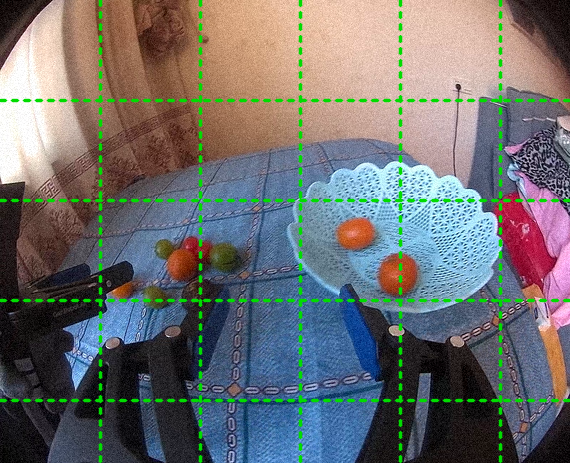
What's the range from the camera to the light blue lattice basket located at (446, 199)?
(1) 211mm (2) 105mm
(1) 211mm
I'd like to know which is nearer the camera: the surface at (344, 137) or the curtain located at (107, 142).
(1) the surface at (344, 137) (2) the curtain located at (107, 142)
(2) the curtain located at (107, 142)
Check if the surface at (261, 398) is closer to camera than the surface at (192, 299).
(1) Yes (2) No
(1) Yes
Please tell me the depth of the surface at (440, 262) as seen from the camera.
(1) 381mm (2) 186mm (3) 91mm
(2) 186mm
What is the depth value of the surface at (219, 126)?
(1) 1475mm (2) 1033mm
(2) 1033mm
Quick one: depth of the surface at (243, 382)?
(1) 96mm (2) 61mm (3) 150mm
(3) 150mm
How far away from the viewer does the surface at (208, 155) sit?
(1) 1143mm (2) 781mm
(1) 1143mm
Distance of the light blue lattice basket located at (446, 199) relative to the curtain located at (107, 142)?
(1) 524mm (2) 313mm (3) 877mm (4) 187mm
(3) 877mm
